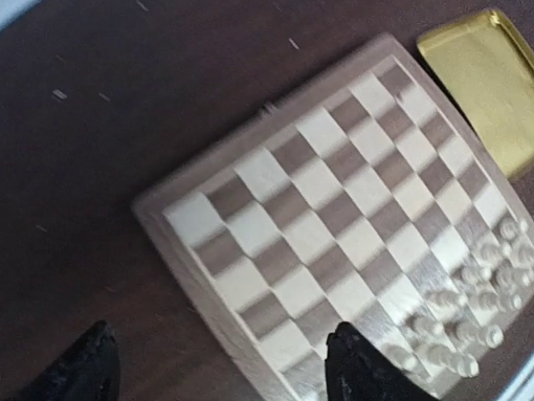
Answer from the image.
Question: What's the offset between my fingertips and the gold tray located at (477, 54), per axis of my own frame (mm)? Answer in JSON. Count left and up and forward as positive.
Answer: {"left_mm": -297, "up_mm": 65, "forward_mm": 283}

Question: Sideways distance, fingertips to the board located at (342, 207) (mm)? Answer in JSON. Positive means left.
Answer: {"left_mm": -94}

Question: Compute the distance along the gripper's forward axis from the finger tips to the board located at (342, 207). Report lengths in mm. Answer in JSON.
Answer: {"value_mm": 161}

